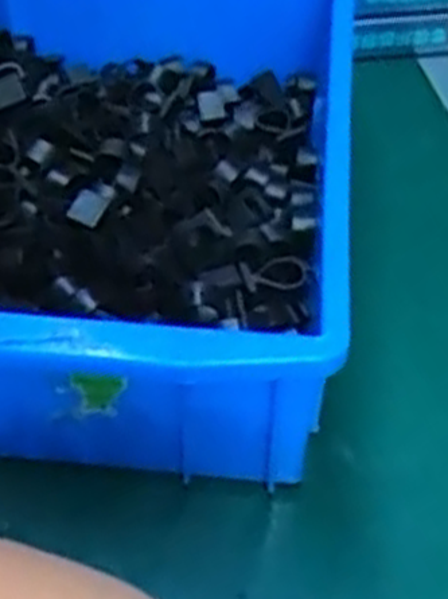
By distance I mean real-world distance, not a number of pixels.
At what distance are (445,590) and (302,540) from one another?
0.038 m

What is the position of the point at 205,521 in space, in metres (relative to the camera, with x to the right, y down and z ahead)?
(-0.005, 0.061, 0.284)

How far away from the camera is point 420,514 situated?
0.929 feet

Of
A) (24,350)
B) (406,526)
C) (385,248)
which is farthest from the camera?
(385,248)

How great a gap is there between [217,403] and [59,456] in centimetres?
5.7

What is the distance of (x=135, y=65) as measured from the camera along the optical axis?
400 mm

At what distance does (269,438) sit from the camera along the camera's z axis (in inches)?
10.66

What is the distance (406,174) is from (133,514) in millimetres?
170

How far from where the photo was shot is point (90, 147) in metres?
0.322

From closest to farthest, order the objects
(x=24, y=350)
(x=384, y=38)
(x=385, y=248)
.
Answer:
1. (x=24, y=350)
2. (x=385, y=248)
3. (x=384, y=38)

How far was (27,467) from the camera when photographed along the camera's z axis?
0.294 metres

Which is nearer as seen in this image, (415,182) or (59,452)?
(59,452)

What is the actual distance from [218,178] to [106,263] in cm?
6.0

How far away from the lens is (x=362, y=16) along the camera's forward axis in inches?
16.98

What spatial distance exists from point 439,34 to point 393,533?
24.1 cm

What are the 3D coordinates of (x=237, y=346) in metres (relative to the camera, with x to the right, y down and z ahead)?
(0.003, 0.011, 0.240)

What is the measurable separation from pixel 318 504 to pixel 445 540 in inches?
1.36

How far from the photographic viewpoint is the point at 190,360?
0.780 ft

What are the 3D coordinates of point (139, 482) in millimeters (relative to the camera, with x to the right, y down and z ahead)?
(-24, 52, 292)

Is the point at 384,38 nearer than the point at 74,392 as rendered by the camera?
No

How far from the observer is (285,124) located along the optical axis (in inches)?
14.06

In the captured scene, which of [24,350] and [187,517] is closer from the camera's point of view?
[24,350]

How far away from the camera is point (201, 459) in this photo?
0.284 m
